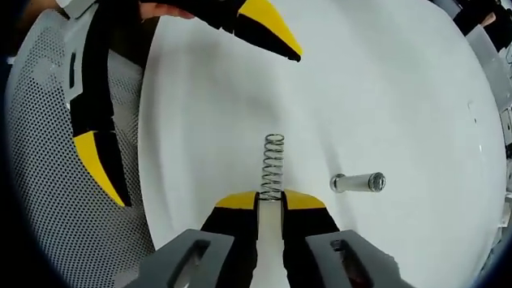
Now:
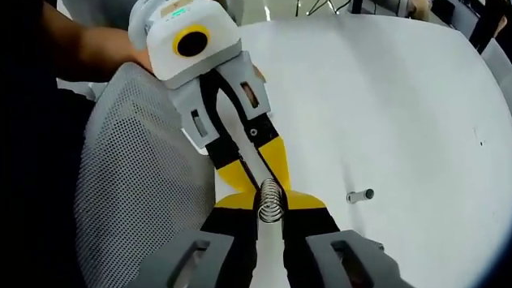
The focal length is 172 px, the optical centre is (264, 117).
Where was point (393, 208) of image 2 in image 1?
[393, 195]
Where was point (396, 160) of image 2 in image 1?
[395, 128]
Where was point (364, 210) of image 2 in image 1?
[355, 202]
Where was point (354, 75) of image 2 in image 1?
[335, 20]
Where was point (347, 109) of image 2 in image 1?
[327, 56]
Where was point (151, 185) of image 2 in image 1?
[61, 167]
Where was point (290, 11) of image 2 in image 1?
out of view
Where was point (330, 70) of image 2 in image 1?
[303, 11]
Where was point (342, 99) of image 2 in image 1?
[319, 43]
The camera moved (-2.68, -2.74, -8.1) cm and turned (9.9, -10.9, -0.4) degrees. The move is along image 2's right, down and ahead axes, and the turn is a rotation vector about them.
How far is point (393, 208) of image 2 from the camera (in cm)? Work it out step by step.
Match in image 1: (393, 195)
Lens distortion: too large to triangulate
Depth by eye: about 16.4 cm
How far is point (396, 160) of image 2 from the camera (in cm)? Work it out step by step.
Match in image 1: (395, 128)
Lens distortion: too large to triangulate
Depth by eye: about 19.8 cm
